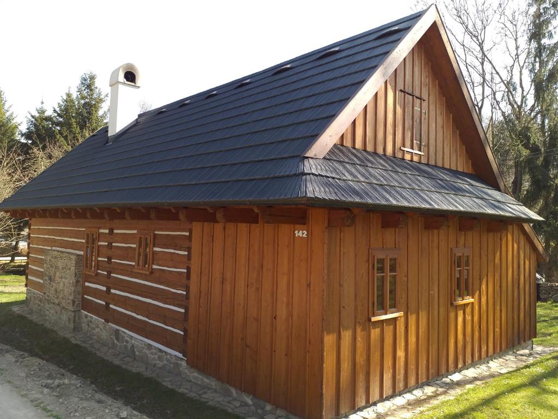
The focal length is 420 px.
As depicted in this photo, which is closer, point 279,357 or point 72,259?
point 279,357

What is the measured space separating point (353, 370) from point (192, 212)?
10.8ft

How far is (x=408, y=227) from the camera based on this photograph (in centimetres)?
637

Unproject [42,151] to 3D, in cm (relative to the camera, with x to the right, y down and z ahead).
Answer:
(-1501, -368, 2642)

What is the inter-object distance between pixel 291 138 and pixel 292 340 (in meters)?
2.63

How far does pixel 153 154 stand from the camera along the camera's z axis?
9242mm

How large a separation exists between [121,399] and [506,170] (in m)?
19.4

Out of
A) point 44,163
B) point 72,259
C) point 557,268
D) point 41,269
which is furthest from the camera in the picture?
point 44,163

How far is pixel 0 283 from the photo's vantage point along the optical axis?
1867 centimetres

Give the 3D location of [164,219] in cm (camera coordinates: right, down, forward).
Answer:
(-206, 18, 750)

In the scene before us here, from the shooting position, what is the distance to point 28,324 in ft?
35.8

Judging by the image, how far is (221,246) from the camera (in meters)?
6.33

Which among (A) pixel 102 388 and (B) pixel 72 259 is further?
(B) pixel 72 259

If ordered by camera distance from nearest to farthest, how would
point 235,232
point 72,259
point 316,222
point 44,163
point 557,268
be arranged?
point 316,222 < point 235,232 < point 72,259 < point 557,268 < point 44,163

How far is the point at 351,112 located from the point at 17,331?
10042 millimetres

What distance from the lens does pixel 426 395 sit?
20.1 feet

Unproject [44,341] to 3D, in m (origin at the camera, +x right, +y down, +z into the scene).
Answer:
(-5.33, 3.00, 9.48)

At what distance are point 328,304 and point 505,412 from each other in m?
2.99

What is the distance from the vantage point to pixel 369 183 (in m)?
5.20

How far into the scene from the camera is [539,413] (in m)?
5.57

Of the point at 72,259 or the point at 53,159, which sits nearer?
the point at 72,259

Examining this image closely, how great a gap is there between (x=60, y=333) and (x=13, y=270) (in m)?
16.0

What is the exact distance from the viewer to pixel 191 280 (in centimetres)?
686
